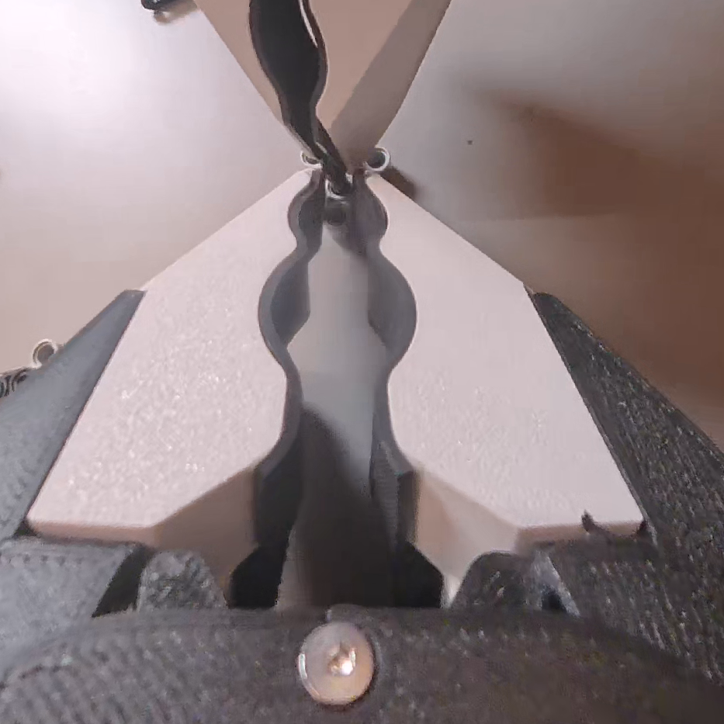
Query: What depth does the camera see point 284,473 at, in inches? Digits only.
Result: 3.0
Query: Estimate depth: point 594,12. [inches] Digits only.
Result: 6.1
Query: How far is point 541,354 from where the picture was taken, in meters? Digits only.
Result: 0.088
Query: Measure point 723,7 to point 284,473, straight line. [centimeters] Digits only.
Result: 16.6
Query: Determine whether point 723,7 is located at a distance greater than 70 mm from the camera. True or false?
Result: True.
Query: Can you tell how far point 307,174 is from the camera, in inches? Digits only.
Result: 4.8
